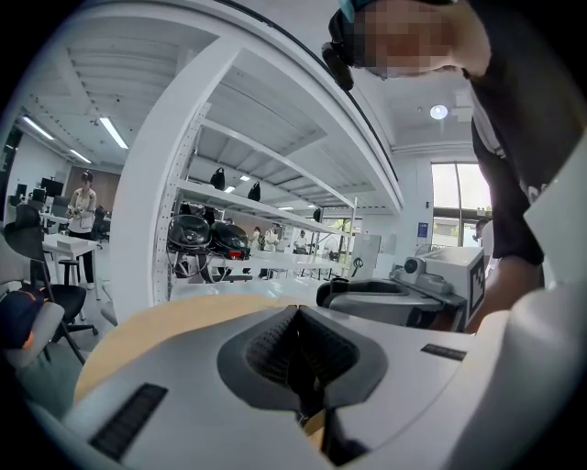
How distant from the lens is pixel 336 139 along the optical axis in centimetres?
161.4

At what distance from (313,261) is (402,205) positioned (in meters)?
3.791

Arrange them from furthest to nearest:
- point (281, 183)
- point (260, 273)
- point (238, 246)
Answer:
point (260, 273)
point (281, 183)
point (238, 246)

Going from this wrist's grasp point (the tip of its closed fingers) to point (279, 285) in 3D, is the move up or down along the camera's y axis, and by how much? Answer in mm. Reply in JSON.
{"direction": "down", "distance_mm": 638}

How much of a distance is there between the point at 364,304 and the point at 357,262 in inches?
93.90

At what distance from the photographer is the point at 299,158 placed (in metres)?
2.681

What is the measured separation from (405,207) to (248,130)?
4.703 m

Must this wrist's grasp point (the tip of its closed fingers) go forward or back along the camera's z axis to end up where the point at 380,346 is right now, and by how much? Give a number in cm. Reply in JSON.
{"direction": "back", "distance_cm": 5.9}

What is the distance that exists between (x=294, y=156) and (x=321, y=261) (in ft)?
6.112

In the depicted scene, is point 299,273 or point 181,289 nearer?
point 181,289

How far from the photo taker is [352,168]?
103.52 inches

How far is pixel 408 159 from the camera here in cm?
364.0

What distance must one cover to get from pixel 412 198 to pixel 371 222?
1564 millimetres

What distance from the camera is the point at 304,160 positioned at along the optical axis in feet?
8.928

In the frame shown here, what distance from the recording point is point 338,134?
1521 millimetres

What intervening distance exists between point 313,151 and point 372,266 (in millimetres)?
3637

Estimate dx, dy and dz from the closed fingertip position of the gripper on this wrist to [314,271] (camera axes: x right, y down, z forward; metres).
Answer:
(0.614, 1.169, 4.340)

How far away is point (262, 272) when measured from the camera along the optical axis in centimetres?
362.4

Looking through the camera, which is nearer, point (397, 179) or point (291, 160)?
point (291, 160)

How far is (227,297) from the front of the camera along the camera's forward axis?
44.4 centimetres

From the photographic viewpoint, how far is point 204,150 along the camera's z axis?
3.334ft

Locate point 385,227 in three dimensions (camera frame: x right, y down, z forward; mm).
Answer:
(2946, -226, 4060)

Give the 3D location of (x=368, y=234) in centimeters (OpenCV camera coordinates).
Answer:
(237.3, 1.3, 421.0)

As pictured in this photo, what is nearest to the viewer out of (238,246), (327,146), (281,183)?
(238,246)

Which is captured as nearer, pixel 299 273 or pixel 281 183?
pixel 281 183

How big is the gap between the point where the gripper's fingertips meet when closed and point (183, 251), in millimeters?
883

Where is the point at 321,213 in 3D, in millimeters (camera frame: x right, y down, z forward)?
(447, -353, 2321)
